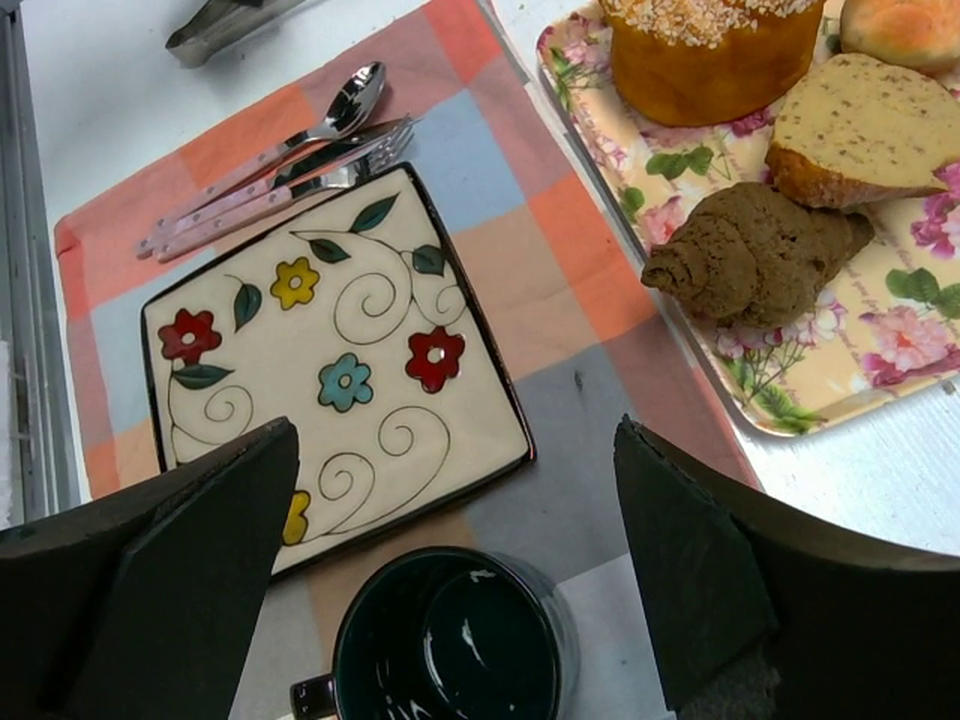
Does the TCP fall short of the bread seen at (698,63) after 40 cm along its heading? True or false? False.
How should I move, left or right, to get my gripper in line with the floral tray seen at (875,341)? Right.
closer to the fingers: the flowered plate seen at (338,323) or the dark mug The dark mug.
Along the direction of approach, how far does the floral tray seen at (875,341) lie ahead of the tips? About 10.9 cm.
In which direction and by how much should the end effector translate sideways to align with the bread seen at (698,63)? Right by 11.7 cm.
